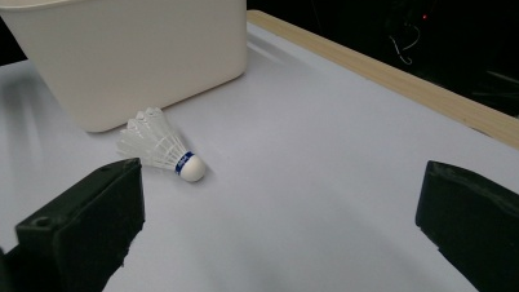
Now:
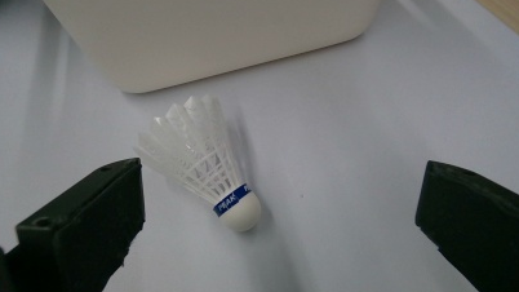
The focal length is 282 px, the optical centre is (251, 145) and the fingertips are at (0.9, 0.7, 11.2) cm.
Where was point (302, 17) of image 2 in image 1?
[202, 62]
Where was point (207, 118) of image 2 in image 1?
[156, 121]
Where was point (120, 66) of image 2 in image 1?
[89, 107]
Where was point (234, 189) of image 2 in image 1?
[183, 155]
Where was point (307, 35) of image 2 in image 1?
[208, 73]
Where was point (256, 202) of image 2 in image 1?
[199, 161]
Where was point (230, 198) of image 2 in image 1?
[182, 159]
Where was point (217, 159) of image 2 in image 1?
[167, 141]
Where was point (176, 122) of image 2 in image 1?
[134, 129]
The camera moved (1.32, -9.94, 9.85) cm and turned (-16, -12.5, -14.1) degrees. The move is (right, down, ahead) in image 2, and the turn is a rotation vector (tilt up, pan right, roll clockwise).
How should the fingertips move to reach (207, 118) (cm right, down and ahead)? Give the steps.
In image 1: (156, 121)
Lens distortion: small
Without the rotation = (156, 121) rotated by (16, 12.5, 14.1) degrees = (235, 25)
Shift in y = 25 - 118 = -93 px
Pixels from centre = 25 - 145 = -120 px
Depth = (focal length × move down - pixels from centre × move ahead) / shift = (282 × (-9.94) - (-120) × 9.85) / (-93) = (-2803.08 - (-1182)) / (-93) = -1621.08 / (-93) = 17.4 cm
Right of the camera = (x - centre x) × depth / focal length = (207 - 251) × 17.4 / 282 = -2.7 cm
Down from the camera = (y - centre y) × depth / focal length = (118 - 145) × 17.4 / 282 = -1.7 cm
Offset = (right, down, depth) - fingertips = (-2.7, -1.7, 17.4) - (0.9, 0.7, 11.2) = (-3.6, -2.4, 6.2) cm
Between the fingers? no
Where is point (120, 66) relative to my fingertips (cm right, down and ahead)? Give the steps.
In image 1: (89, 107)
Lens distortion: small
Without the rotation = (89, 107) rotated by (16, 12.5, 14.1) degrees = (175, -3)
Shift in y = -3 - 66 = -69 px
Pixels from centre = -3 - 145 = -148 px
Depth = (focal length × move down - pixels from centre × move ahead) / shift = (282 × (-9.94) - (-148) × 9.85) / (-69) = (-2803.08 - (-1457.8)) / (-69) = -1345.28 / (-69) = 19.5 cm
Right of the camera = (x - centre x) × depth / focal length = (120 - 251) × 19.5 / 282 = -9.1 cm
Down from the camera = (y - centre y) × depth / focal length = (66 - 145) × 19.5 / 282 = -5.5 cm
Offset = (right, down, depth) - fingertips = (-9.1, -5.5, 19.5) - (0.9, 0.7, 11.2) = (-10.0, -6.2, 8.3) cm
Between the fingers? no
